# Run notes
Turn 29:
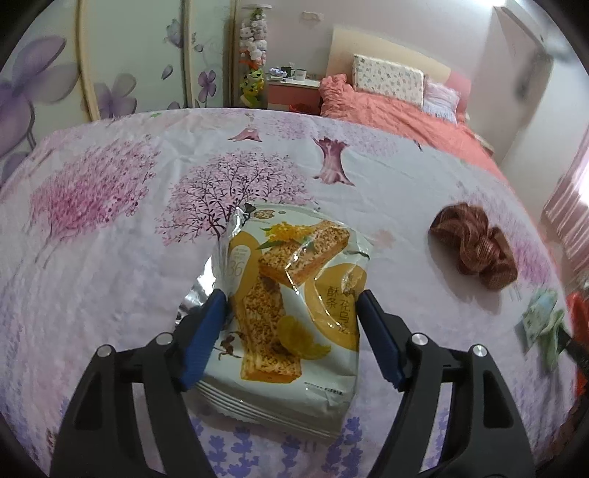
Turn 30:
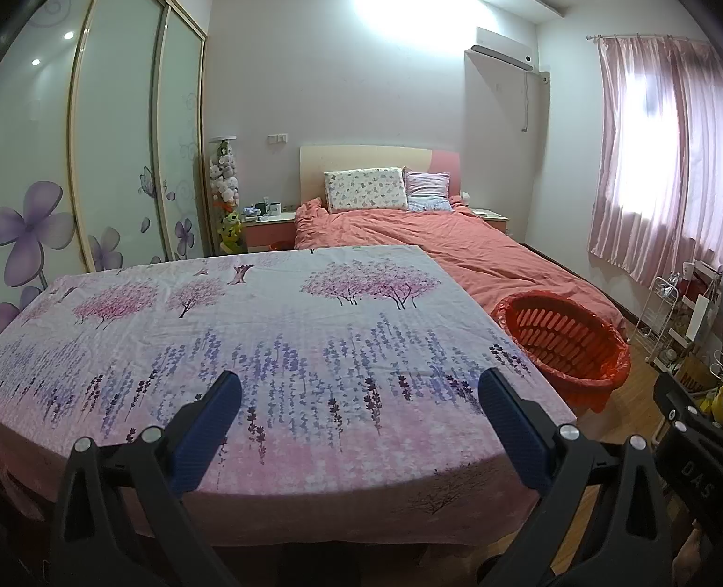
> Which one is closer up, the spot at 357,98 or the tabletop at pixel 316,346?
the tabletop at pixel 316,346
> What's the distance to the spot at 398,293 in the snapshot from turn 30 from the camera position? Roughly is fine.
51cm
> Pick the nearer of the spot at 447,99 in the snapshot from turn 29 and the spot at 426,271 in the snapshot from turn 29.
the spot at 426,271 in the snapshot from turn 29
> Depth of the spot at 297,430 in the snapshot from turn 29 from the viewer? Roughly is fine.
8cm
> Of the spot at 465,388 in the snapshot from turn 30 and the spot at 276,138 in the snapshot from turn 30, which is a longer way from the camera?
the spot at 276,138 in the snapshot from turn 30
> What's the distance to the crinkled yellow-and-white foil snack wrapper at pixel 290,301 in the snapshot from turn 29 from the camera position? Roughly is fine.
10cm
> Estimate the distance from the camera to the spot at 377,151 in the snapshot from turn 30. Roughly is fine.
230cm
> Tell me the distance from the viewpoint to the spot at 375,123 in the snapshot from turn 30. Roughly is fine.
225cm
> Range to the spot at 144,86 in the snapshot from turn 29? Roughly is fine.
72cm
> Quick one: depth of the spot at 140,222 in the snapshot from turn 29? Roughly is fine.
15cm
